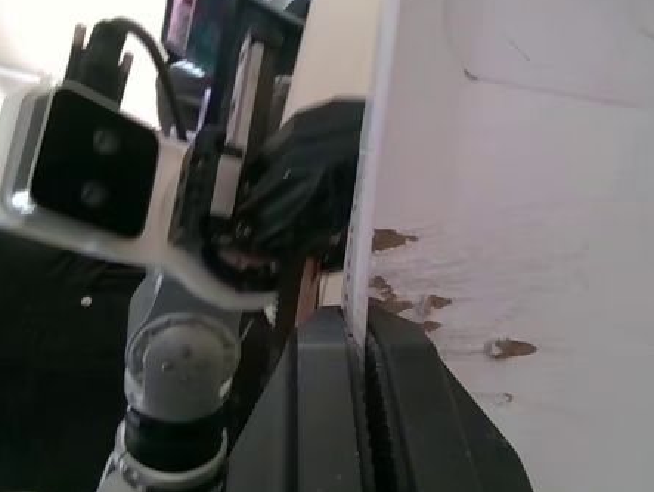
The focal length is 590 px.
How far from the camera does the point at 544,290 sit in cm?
12.2

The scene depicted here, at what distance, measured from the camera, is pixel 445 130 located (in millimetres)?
123

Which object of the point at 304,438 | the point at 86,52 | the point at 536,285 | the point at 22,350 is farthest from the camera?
the point at 22,350

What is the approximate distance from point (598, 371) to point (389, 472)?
0.260 ft

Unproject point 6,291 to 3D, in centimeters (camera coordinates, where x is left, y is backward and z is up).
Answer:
(49.4, -86.8, -7.0)

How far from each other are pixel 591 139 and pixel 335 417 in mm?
99

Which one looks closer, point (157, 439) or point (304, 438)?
point (304, 438)

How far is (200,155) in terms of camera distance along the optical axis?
190 mm

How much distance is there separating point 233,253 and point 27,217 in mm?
65

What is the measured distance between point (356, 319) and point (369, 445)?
0.067 feet

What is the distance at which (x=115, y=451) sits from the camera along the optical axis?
1.050ft

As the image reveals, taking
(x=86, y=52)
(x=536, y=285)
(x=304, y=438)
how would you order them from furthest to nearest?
(x=86, y=52)
(x=536, y=285)
(x=304, y=438)

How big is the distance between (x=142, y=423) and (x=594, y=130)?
0.262 m

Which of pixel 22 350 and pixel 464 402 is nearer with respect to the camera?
pixel 464 402

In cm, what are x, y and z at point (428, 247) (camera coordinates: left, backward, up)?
(-2.0, -11.5, 0.0)

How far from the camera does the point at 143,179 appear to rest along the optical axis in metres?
0.187

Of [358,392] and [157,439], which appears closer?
[358,392]

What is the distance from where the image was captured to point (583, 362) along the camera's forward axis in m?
0.123

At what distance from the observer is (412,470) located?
0.061 metres

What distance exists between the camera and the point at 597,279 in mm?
127

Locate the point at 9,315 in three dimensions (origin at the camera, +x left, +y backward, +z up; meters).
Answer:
(0.483, -0.856, -0.105)

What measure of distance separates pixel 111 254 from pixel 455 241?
113 mm

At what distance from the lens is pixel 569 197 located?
0.128 meters
